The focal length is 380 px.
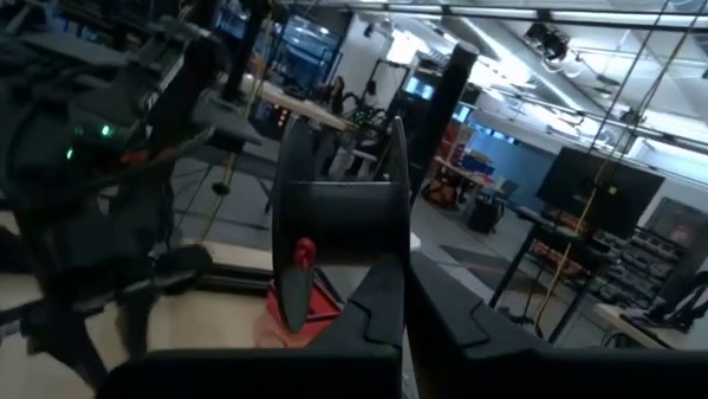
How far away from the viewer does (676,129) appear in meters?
4.121

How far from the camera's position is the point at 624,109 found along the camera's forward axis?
14.051 ft

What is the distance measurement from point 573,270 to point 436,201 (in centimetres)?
308.6

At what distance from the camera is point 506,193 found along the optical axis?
5.065 metres

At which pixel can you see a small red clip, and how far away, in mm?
(304, 251), 118 mm

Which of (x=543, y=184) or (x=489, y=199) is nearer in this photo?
(x=543, y=184)

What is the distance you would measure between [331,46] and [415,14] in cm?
115.2

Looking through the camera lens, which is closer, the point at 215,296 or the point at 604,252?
the point at 215,296

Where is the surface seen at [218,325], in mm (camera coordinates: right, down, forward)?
(-222, 206, 633)

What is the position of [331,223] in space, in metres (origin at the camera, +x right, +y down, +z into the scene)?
(-0.007, 0.007, 0.120)

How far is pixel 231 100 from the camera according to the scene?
1.374 m

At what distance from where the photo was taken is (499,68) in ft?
16.075

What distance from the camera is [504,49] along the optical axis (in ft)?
15.787

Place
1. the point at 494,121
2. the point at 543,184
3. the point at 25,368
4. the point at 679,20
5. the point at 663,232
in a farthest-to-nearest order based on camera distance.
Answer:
the point at 494,121 > the point at 663,232 > the point at 543,184 > the point at 679,20 > the point at 25,368

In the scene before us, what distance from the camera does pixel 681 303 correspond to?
8.051ft

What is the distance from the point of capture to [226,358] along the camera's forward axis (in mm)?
35

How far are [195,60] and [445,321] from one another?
46.1 centimetres

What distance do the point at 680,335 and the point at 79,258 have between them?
2936 mm
